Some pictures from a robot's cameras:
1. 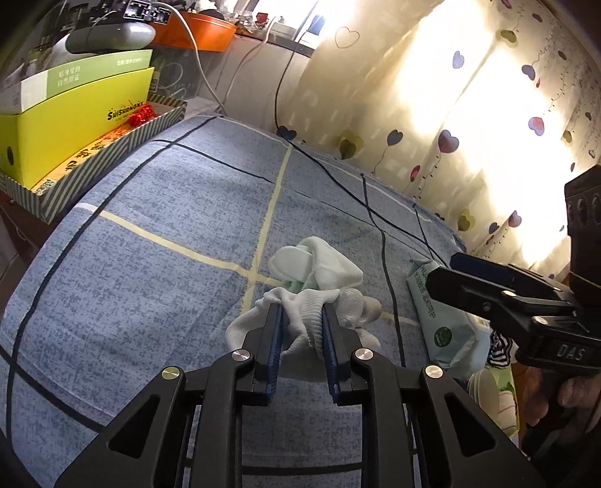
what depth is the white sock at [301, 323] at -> 11.1 cm.
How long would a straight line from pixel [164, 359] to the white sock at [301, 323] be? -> 9.5 cm.
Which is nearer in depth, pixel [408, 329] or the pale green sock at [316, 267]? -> The pale green sock at [316, 267].
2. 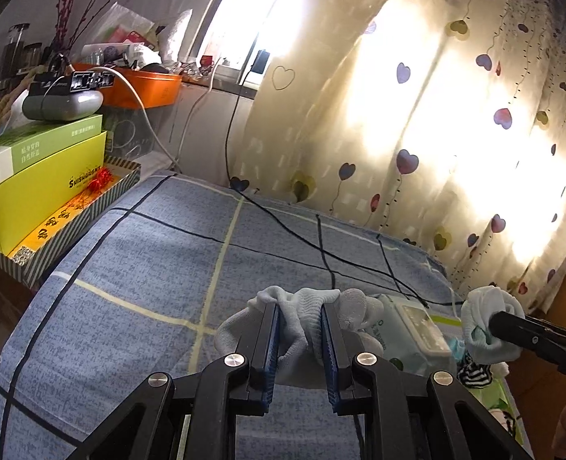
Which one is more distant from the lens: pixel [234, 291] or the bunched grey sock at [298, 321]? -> Pixel [234, 291].
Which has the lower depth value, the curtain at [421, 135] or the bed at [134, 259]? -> The bed.
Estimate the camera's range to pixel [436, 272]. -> 57.0 cm.
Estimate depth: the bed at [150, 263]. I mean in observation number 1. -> 15.5 cm.
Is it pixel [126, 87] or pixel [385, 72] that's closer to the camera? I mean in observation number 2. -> Pixel [126, 87].
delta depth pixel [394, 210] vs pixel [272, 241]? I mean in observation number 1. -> 22.4 cm.
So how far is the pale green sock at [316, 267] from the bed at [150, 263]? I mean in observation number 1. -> 13.1 cm.
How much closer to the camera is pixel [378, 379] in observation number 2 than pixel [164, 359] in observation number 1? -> 5.6 cm.
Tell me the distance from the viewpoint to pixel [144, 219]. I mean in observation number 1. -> 17.3 cm.
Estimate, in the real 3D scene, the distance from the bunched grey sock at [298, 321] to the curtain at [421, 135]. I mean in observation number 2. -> 63.2 cm.
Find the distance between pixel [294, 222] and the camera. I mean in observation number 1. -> 27.2 cm.
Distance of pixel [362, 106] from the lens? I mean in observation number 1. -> 41.1 cm.
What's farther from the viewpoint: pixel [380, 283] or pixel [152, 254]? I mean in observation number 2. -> Pixel [380, 283].
